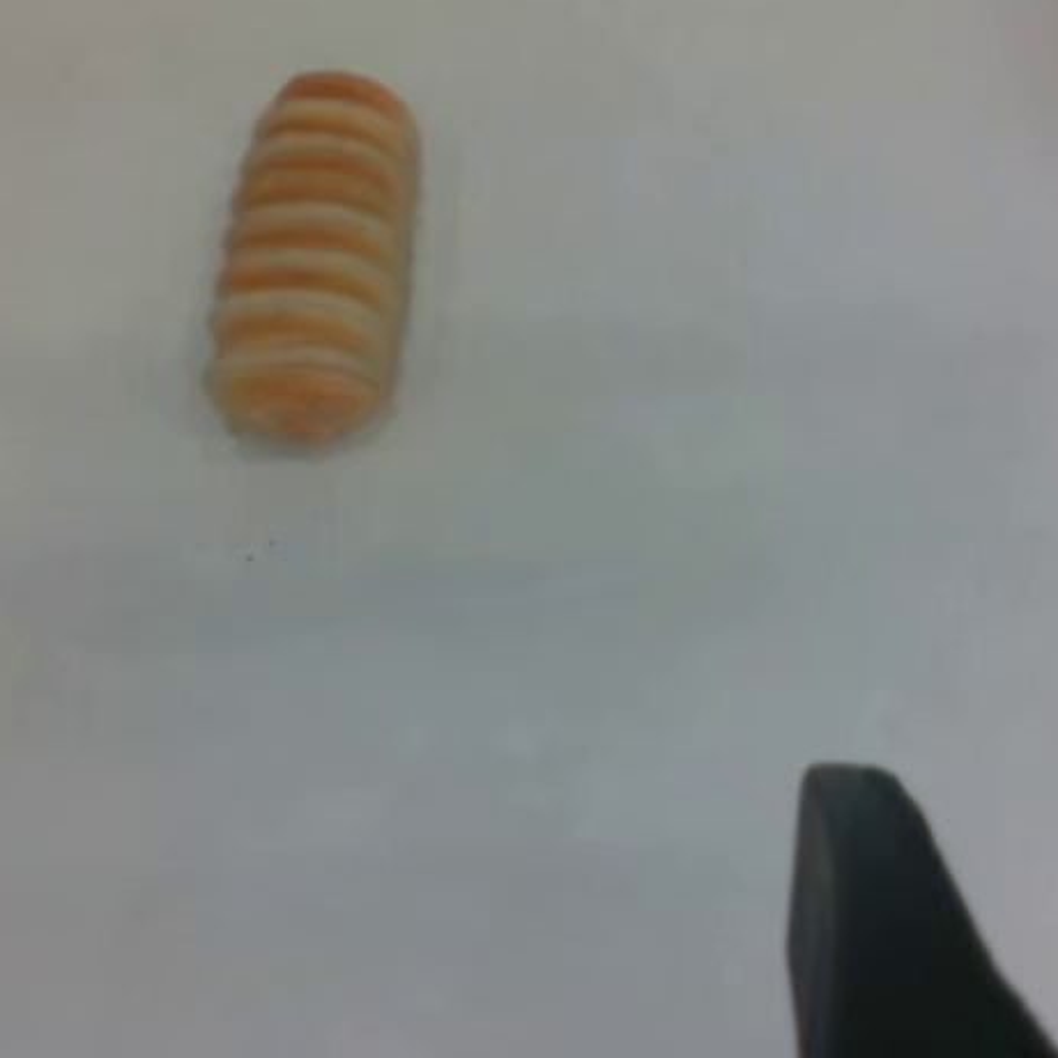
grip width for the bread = 6.3 cm
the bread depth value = 46.9 cm
